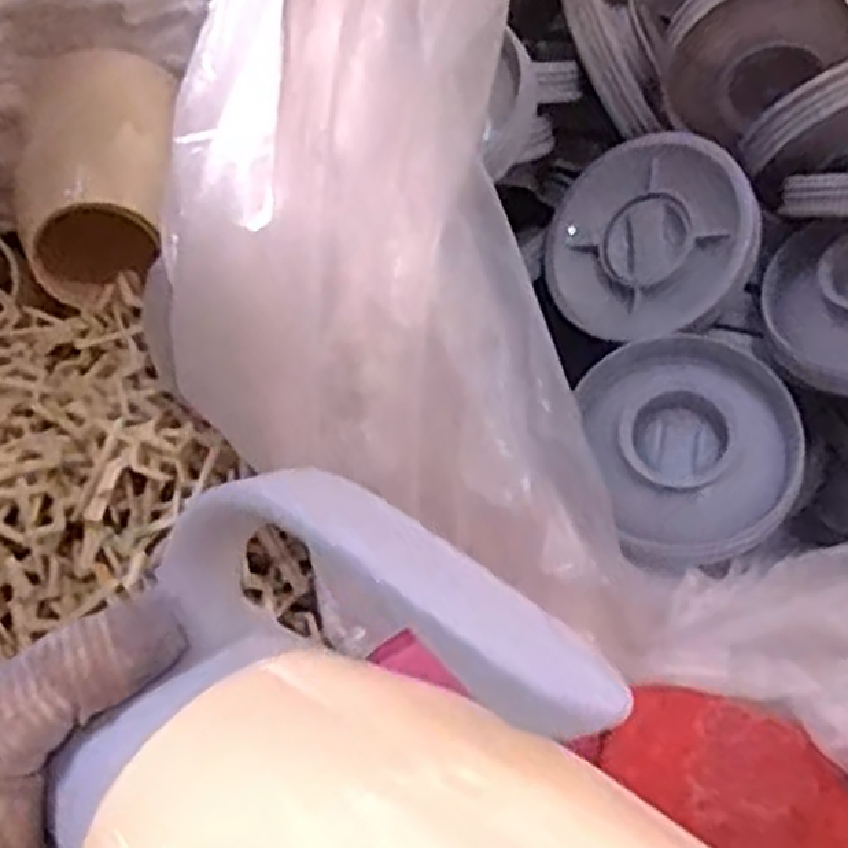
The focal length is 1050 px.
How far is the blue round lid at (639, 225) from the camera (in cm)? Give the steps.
Opposite edges: (545, 237), (761, 237)
True size ≈ 13.3 cm
Size in pixels = 761 - 545 = 216 px
Distance = focal length · true size / size in pixels = 1050 · 13.3 / 216 = 64.7 cm
